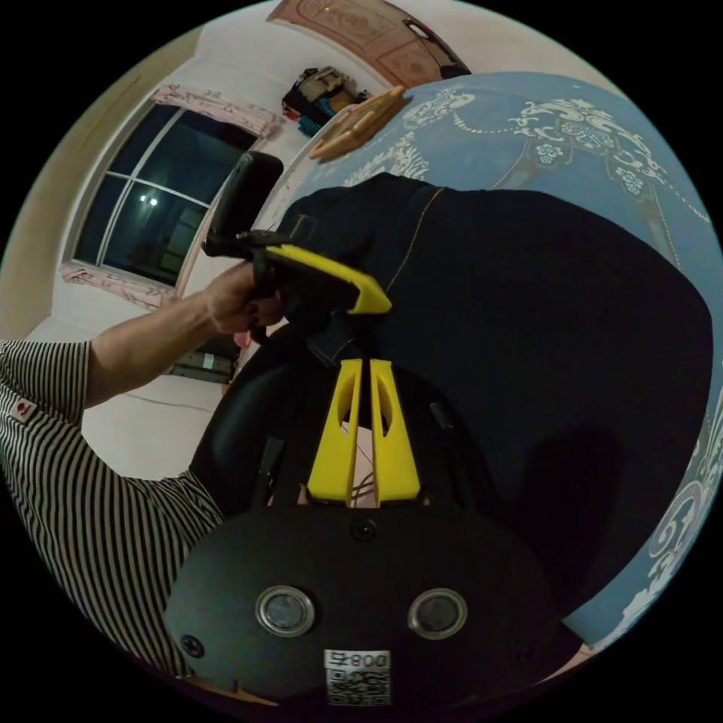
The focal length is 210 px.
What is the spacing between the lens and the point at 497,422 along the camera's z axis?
118 mm

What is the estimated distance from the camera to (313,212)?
0.358 m

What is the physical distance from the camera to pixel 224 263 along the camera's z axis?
215.5 cm

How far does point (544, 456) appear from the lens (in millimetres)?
94

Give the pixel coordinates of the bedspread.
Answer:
(618, 150)

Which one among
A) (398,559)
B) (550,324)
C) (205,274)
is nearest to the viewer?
(398,559)

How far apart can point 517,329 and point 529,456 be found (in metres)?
0.081

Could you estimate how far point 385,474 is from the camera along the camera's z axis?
0.214ft

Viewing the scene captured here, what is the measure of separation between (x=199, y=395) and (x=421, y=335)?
287.7 centimetres

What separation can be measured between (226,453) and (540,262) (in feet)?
1.311

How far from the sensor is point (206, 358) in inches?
87.01

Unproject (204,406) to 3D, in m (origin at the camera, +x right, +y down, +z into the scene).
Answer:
(-1.901, 0.413, 2.090)

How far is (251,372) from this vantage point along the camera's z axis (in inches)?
11.46

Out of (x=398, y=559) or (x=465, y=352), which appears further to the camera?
(x=465, y=352)

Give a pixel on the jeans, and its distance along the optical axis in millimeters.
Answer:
(541, 301), 108 millimeters

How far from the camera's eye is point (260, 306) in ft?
0.628

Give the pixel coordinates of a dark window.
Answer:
(158, 204)

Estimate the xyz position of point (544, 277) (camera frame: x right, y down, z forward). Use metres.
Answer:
(0.124, -0.065, 0.107)

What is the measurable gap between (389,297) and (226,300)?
157 mm

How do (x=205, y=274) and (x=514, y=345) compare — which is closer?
(x=514, y=345)
